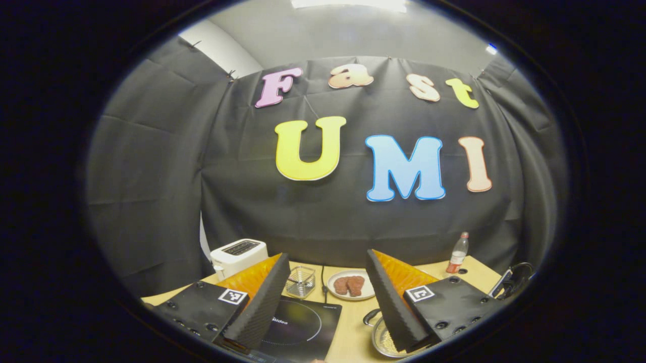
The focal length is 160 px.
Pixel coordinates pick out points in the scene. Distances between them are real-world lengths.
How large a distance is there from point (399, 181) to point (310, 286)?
1.927ft

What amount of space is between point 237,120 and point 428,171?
1.114 m

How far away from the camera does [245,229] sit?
769 millimetres

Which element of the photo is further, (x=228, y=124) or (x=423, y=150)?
(x=228, y=124)

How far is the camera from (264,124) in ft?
2.610

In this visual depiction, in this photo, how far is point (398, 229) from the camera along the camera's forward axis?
600 mm

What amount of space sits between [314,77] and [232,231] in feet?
3.820

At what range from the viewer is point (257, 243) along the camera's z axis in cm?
59.3

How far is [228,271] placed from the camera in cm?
38.2

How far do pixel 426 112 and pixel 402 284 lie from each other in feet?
2.937

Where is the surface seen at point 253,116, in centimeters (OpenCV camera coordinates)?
(-41.6, -46.9, 82.8)

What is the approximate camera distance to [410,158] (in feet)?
2.082

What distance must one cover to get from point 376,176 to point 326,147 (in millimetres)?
265

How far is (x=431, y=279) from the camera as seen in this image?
0.075 meters

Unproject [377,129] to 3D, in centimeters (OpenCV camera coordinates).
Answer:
(25.3, -29.0, 68.0)

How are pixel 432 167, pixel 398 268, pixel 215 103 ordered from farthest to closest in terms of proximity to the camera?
pixel 215 103 > pixel 432 167 > pixel 398 268

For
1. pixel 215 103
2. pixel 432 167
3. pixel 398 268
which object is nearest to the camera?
pixel 398 268

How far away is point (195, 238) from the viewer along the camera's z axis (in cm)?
67.9

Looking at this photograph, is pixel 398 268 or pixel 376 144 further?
pixel 376 144

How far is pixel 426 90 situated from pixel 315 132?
73.4 centimetres

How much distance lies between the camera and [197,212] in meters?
0.730

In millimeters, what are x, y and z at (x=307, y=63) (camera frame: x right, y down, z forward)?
(-109, -984, 842)

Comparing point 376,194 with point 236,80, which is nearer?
point 376,194
